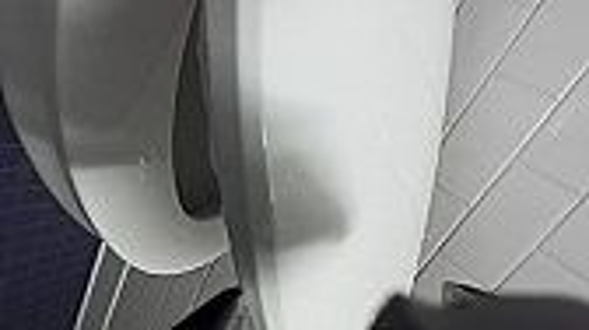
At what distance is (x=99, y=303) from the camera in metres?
0.905

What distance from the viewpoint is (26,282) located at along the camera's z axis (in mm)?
755

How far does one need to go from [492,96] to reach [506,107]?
1.8 cm

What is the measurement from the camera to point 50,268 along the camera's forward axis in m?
0.789

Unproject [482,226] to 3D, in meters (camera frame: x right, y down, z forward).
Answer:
(0.232, 0.065, 0.376)

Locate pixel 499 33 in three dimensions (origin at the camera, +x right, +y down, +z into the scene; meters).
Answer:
(0.216, -0.144, 0.321)

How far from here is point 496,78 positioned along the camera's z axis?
0.338 metres

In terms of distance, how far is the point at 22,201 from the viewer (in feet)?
2.095

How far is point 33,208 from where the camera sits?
0.664 metres

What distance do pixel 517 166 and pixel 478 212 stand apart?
0.067 m

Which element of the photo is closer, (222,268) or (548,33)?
(548,33)

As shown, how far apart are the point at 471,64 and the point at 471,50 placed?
0.048ft

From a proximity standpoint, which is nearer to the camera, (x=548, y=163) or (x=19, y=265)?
(x=548, y=163)

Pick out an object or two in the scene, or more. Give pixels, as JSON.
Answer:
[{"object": "lid", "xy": [352, 131]}, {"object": "rounded white bowl", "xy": [106, 177]}]

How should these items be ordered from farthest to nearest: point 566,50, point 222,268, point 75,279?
point 75,279, point 222,268, point 566,50

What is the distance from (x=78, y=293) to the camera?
3.009ft

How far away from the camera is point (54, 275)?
810 mm
